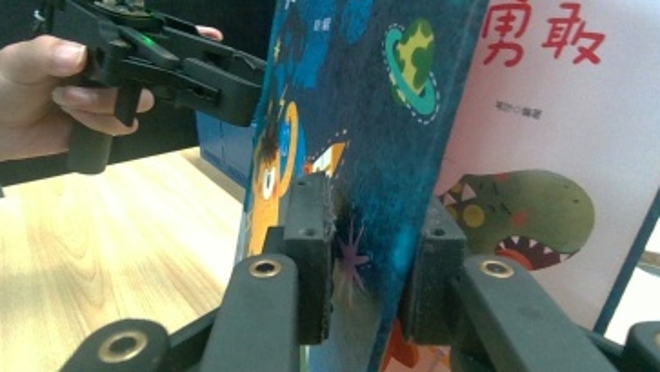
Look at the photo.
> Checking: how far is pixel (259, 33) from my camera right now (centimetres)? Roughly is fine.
approximately 135 centimetres
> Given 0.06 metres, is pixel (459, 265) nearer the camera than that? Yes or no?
no
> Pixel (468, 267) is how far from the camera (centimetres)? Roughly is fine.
approximately 7 centimetres
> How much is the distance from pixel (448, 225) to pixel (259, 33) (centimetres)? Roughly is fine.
approximately 141 centimetres
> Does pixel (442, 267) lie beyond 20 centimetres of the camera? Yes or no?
no
